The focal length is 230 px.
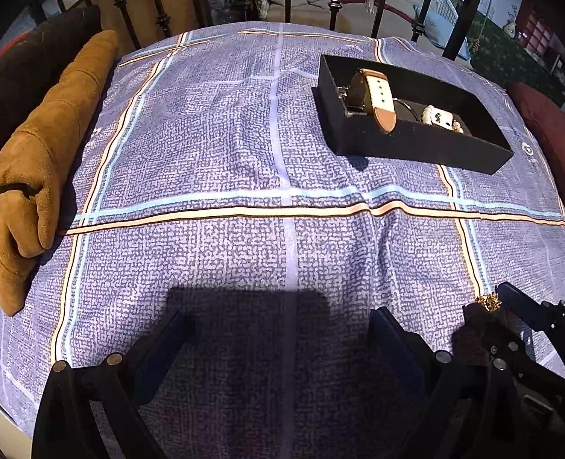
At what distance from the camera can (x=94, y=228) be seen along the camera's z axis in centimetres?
13.4

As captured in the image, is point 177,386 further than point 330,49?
No

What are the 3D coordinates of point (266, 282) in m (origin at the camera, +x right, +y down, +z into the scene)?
(-0.008, 0.028, 0.120)

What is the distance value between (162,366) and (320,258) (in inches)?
3.85

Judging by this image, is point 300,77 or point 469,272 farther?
point 300,77

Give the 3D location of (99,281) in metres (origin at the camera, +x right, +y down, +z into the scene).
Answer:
(-0.122, 0.033, 0.116)

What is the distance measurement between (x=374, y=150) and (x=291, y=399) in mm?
173

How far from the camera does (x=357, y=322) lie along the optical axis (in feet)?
0.368

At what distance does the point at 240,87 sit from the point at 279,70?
0.053 m

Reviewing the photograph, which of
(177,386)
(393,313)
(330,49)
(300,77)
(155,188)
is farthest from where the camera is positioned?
(330,49)

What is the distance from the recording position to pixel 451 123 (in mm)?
180

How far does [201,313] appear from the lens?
111 millimetres

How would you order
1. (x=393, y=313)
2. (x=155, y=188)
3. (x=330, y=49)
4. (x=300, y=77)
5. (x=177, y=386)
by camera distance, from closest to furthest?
(x=177, y=386)
(x=393, y=313)
(x=155, y=188)
(x=300, y=77)
(x=330, y=49)

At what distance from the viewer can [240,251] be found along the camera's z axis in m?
0.127

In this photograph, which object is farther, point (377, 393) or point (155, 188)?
point (155, 188)

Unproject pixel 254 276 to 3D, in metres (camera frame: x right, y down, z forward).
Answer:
(-0.015, 0.025, 0.122)

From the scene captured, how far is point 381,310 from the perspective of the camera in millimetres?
104

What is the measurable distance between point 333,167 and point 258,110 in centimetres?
8.1

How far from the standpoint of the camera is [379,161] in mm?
161

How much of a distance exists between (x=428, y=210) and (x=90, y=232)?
257mm

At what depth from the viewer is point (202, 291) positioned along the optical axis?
4.59 inches

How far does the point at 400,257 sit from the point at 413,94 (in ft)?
0.639

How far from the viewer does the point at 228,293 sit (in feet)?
0.384
